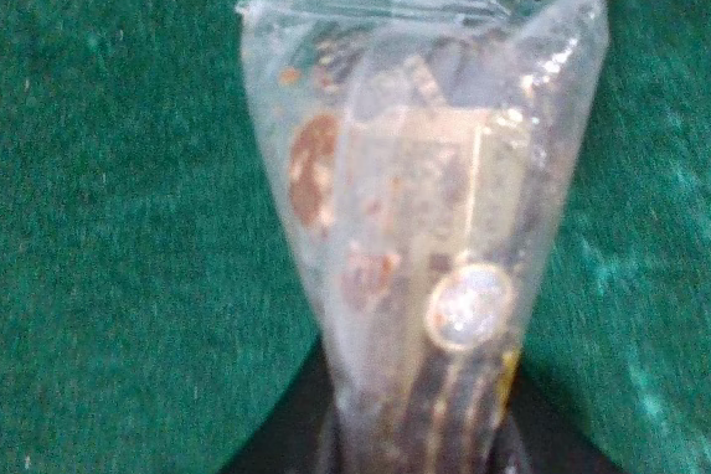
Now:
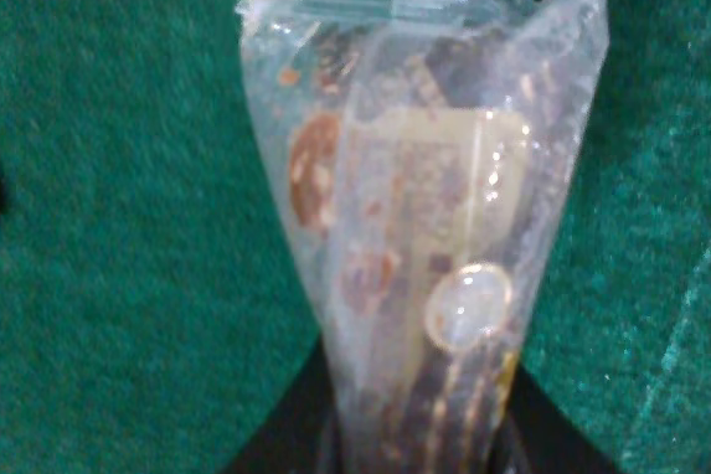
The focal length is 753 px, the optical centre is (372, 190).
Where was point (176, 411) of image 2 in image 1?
out of view
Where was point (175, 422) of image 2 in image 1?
out of view
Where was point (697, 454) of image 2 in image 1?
out of view
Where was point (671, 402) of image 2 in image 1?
out of view
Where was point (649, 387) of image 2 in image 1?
out of view
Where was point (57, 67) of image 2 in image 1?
out of view
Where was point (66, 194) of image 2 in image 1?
out of view
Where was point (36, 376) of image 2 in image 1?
out of view
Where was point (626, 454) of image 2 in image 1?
out of view
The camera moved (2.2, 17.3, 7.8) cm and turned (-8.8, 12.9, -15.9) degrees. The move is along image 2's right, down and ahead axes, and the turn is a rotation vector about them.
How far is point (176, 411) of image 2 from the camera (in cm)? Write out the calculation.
In image 1: out of view, so can't triangulate
Estimated depth ~ 27.1 cm
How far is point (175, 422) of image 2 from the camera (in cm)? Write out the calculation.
In image 1: out of view, so can't triangulate
Estimated depth ~ 27.3 cm
